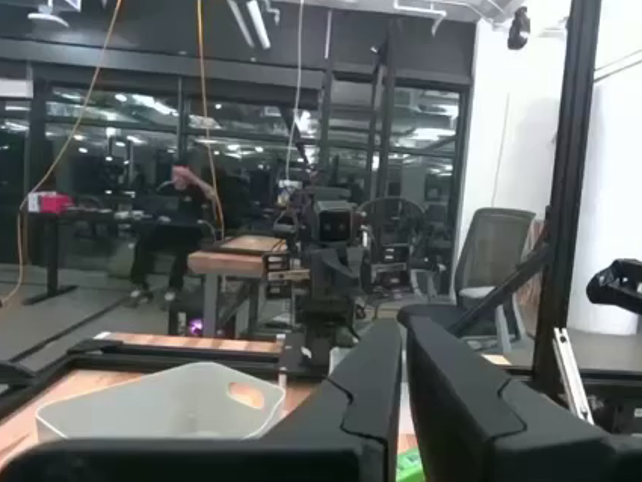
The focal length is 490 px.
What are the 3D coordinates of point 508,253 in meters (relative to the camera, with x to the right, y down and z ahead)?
(1.022, 0.066, 2.596)

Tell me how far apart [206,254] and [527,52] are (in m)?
3.86

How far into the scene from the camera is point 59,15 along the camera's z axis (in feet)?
14.66

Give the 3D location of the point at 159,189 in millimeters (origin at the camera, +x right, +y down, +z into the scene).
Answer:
(-1396, -445, 4391)

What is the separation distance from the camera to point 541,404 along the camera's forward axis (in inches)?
2.51

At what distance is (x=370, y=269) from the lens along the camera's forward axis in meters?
0.61

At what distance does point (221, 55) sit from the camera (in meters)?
4.56

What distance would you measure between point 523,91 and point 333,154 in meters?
1.90

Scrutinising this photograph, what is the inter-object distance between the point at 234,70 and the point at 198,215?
1.39 metres

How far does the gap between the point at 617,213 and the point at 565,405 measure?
13.294ft

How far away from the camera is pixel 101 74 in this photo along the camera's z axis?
453.0cm

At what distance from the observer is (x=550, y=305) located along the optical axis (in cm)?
73.9

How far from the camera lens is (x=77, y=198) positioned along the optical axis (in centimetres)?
443.8

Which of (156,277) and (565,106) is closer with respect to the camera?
(565,106)

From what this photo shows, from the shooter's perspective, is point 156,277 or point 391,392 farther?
point 156,277

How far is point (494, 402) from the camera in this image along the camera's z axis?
6.5 cm

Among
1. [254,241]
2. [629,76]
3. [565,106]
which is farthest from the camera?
[629,76]

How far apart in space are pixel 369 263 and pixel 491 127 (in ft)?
14.46

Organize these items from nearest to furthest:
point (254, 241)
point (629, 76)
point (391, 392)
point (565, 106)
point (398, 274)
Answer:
1. point (391, 392)
2. point (398, 274)
3. point (565, 106)
4. point (254, 241)
5. point (629, 76)

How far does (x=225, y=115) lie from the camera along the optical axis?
15.109 ft

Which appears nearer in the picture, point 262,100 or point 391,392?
point 391,392

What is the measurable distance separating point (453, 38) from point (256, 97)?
6.487ft

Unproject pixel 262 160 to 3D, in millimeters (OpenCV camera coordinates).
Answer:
(-540, -744, 4642)
